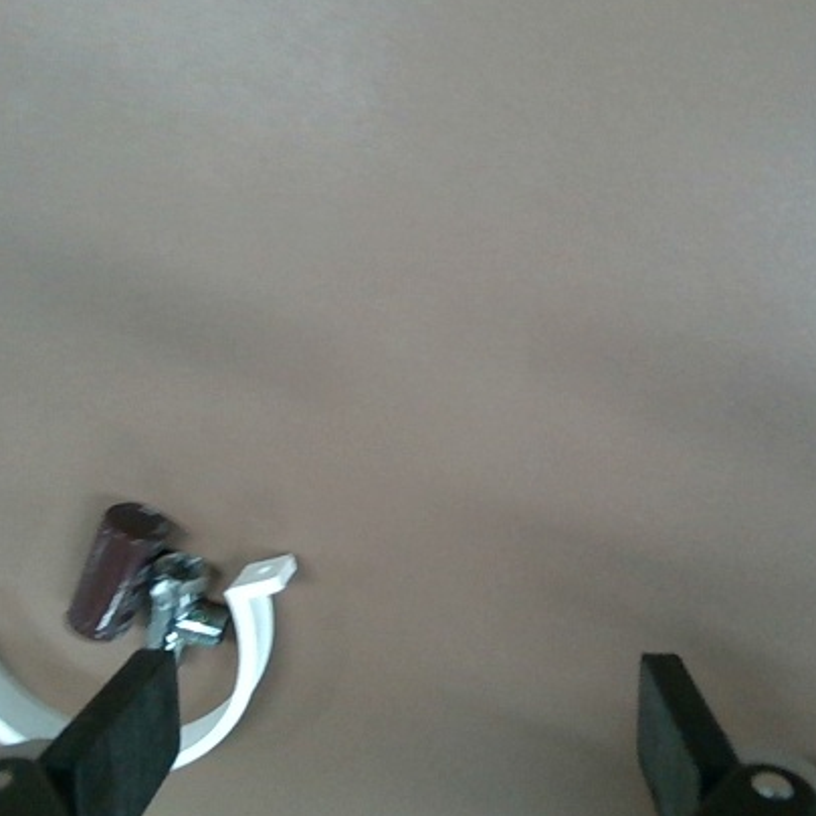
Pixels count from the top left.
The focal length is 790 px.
**Longest visible extent of the small dark brown cylinder (centimetres)?**
About 6.5 cm, I think.

**How wide is the small dark brown cylinder where the fingers would close on it (centimetres)?**
Approximately 2.6 cm.

